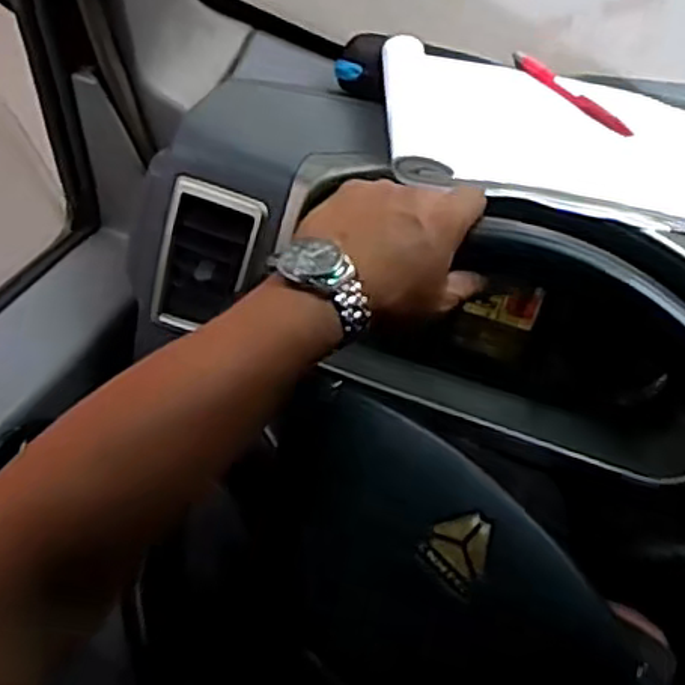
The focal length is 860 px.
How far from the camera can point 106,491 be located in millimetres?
395

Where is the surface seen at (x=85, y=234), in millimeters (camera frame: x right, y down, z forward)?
(-262, -110, 866)

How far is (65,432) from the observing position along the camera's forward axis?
1.287 feet

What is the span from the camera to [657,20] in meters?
0.802

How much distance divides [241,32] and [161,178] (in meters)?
0.220

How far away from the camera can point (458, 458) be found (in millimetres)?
535

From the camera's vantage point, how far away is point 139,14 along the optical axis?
2.403ft

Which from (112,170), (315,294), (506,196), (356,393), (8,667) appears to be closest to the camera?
(8,667)

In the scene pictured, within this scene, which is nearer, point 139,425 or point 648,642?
point 139,425

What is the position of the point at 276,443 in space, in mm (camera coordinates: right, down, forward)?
(-42, 63, 541)

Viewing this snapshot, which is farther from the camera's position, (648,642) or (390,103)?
(390,103)

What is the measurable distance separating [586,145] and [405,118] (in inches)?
6.24

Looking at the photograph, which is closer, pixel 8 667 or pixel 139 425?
pixel 8 667

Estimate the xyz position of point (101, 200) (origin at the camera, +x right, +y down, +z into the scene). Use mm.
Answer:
(-241, -142, 853)

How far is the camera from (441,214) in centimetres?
53.1

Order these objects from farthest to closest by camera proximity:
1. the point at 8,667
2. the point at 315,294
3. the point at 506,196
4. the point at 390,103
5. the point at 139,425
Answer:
1. the point at 390,103
2. the point at 506,196
3. the point at 315,294
4. the point at 139,425
5. the point at 8,667

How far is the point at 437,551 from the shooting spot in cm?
51.8

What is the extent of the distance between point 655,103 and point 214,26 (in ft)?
1.363

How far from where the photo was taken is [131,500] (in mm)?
403

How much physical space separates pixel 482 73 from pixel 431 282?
1.069 feet

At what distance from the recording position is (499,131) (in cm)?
74.5

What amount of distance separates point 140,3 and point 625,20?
443 mm

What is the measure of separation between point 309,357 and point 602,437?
1.198 ft
